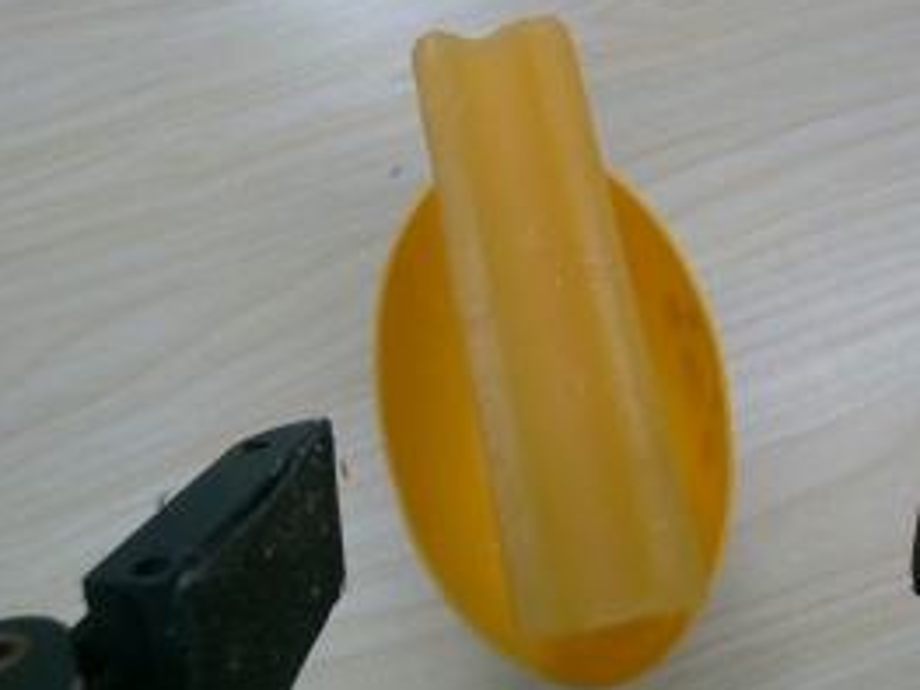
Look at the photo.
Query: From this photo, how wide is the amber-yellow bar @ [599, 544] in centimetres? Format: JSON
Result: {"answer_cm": 3.1}
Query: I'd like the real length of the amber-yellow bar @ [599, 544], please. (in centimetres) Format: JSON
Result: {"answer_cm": 11.0}
